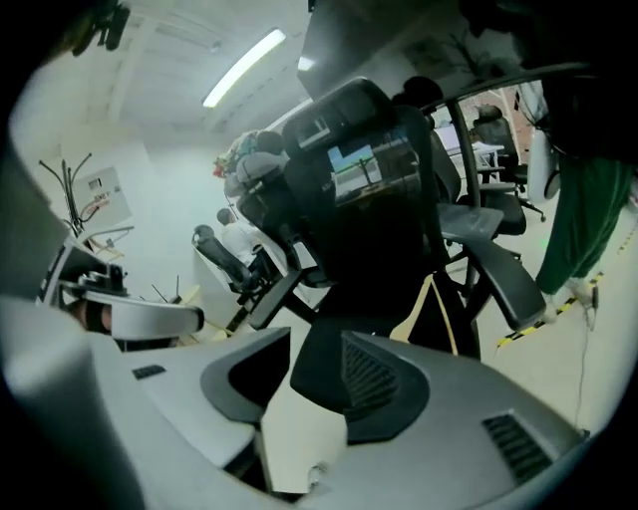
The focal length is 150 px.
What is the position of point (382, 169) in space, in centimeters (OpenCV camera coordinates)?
(19.5, -25.3, 41.2)

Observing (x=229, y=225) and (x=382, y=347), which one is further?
(x=229, y=225)

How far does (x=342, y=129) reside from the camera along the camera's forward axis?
392mm

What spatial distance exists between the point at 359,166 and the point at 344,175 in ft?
0.187

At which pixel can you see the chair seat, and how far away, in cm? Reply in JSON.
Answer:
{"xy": [321, 377], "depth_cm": 33.8}

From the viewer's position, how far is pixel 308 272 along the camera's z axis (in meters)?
0.890

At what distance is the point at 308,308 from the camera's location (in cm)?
55.8

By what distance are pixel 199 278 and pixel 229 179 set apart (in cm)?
128.4

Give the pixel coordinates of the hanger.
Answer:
[430, 320]

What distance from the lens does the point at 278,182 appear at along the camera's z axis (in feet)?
2.061

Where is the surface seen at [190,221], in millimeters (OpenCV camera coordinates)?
(-1518, -357, 1455)

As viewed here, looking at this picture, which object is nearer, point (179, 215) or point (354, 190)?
point (354, 190)

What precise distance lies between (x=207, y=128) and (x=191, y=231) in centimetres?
199.2

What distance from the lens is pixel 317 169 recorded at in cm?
49.3

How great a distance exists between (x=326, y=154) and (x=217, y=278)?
1.699m

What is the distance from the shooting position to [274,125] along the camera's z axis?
5.005 ft

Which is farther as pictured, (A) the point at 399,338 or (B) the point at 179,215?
(B) the point at 179,215

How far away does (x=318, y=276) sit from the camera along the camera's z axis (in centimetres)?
88.9

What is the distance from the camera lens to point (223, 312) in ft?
4.761
